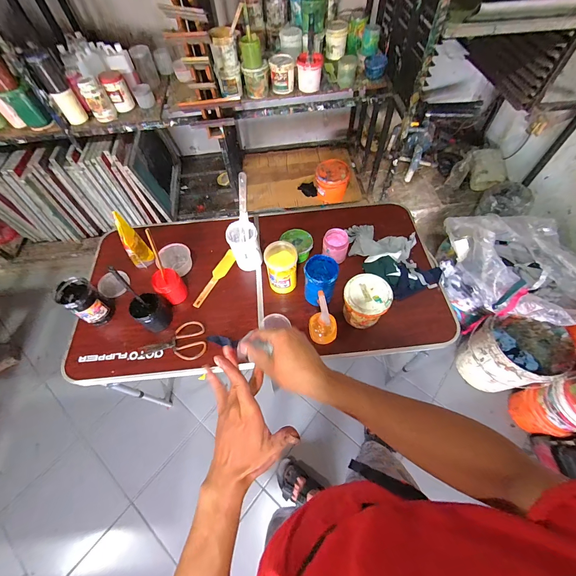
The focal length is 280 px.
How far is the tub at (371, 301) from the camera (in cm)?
83.1
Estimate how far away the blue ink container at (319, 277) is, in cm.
86.0
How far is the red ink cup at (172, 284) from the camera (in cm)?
92.0
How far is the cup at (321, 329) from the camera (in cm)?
82.6
